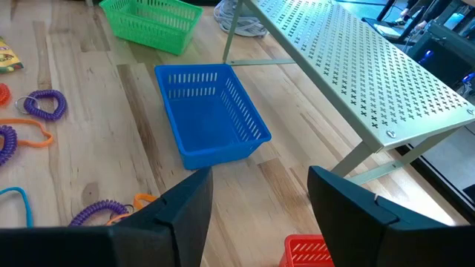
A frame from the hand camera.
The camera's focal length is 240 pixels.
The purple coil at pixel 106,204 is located 8.1 inches from the end effector's fingertips.
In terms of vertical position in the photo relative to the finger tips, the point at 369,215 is further down.
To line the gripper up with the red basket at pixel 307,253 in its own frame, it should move 2.2 inches to the right and 5.8 inches down.
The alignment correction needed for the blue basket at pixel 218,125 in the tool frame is 1.9 inches to the left and 2.4 inches down.
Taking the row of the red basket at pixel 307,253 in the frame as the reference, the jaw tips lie above it.
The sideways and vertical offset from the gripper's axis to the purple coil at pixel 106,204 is 5.9 inches to the left and 3.8 inches down.
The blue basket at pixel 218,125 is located 10.1 inches from the end effector's fingertips.
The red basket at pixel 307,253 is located 7.1 inches from the end effector's fingertips.
